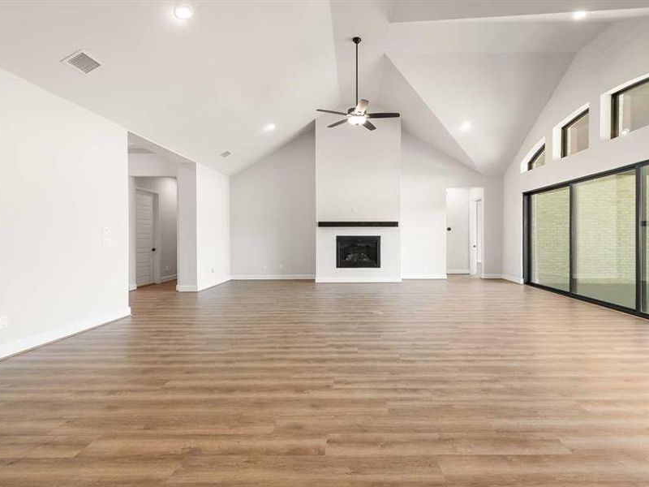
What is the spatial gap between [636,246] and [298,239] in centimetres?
716

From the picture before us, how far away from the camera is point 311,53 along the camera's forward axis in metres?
5.73

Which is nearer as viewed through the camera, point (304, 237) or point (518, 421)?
point (518, 421)

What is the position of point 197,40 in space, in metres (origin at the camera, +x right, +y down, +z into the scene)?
(-1.42, -2.30, 4.35)

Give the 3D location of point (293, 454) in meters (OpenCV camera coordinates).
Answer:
(-0.15, 1.05, 1.86)

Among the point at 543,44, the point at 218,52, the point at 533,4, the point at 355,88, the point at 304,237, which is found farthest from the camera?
the point at 304,237

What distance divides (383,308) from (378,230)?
3526 mm

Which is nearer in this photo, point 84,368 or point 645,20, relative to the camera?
point 84,368

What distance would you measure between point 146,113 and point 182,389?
4.07 meters

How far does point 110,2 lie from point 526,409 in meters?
4.59

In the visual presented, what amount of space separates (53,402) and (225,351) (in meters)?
1.32

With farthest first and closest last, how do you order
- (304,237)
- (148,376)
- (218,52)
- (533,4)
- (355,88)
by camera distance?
(304,237)
(355,88)
(218,52)
(533,4)
(148,376)

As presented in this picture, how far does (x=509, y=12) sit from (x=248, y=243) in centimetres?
771

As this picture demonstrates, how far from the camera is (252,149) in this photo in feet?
29.0

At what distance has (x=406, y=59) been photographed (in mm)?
6411

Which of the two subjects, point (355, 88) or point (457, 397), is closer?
point (457, 397)

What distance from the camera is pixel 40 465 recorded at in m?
1.90

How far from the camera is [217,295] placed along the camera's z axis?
285 inches

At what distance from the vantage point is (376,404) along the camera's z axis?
2.38 m

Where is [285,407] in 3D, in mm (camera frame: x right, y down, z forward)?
(-241, 1042, 2393)

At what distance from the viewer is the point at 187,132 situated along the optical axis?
253 inches

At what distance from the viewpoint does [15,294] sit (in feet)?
12.5

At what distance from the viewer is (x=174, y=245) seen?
10194 mm
